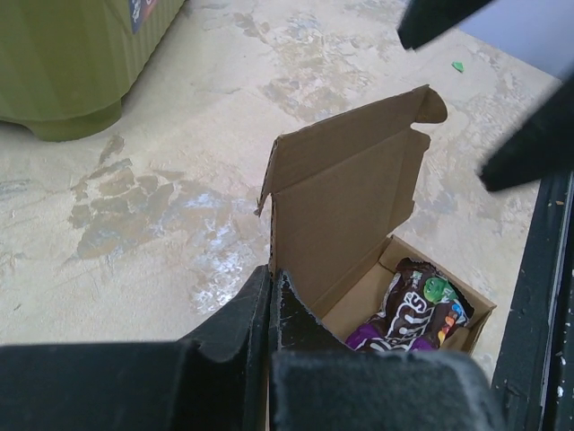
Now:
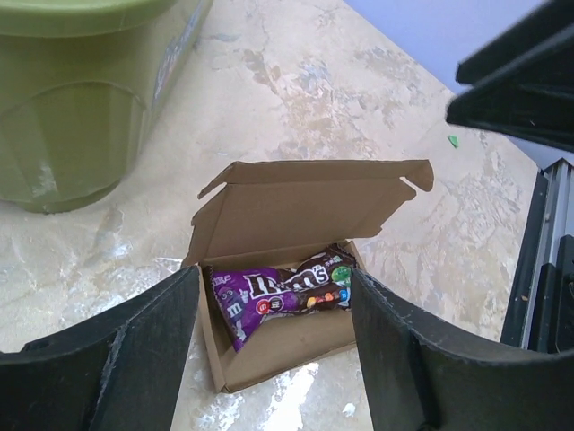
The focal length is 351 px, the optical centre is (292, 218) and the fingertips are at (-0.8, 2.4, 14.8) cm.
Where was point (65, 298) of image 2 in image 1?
[74, 201]
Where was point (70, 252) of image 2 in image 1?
[78, 168]
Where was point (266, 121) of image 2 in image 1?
[257, 64]
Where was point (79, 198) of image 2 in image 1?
[80, 118]
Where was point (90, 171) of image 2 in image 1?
[82, 83]
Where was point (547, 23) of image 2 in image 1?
out of view
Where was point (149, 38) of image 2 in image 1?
out of view
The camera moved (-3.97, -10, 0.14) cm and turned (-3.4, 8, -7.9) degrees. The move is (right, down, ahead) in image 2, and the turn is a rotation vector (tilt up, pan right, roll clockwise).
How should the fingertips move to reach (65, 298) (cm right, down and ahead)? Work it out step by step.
Same point in image 1: (74, 201)
Lens distortion: small
Without the rotation = (74, 201) rotated by (3.4, -8, 7.9) degrees = (4, 140)
Parallax in y = 140 - 298 = -158 px
Pixels from centre = 140 - 218 = -78 px
Depth = (focal length * move down - pixels from centre * move ahead) / parallax = (351 * (-10) - (-78) * 0.14) / (-158) = (-3510 - (-10.92)) / (-158) = -3499.08 / (-158) = 22.1 cm
Right of the camera ~ -14.5 cm
Down from the camera ~ 5.1 cm
Offset = (right, down, depth) - fingertips = (-14.5, 5.1, 22.1) - (-0.8, 2.4, 14.8) = (-13.7, 2.7, 7.3) cm
Would closing now pinch that exact spot? no
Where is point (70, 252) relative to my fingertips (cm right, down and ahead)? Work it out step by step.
Same point in image 1: (78, 168)
Lens distortion: small
Without the rotation = (78, 168) rotated by (3.4, -8, 7.9) degrees = (12, 104)
Parallax in y = 104 - 252 = -148 px
Pixels from centre = 104 - 218 = -114 px
Depth = (focal length * move down - pixels from centre * move ahead) / parallax = (351 * (-10) - (-114) * 0.14) / (-148) = (-3510 - (-15.96)) / (-148) = -3494.04 / (-148) = 23.6 cm
Right of the camera ~ -15.2 cm
Down from the camera ~ 2.3 cm
Offset = (right, down, depth) - fingertips = (-15.2, 2.3, 23.6) - (-0.8, 2.4, 14.8) = (-14.4, -0.1, 8.8) cm
Would closing now pinch that exact spot? no
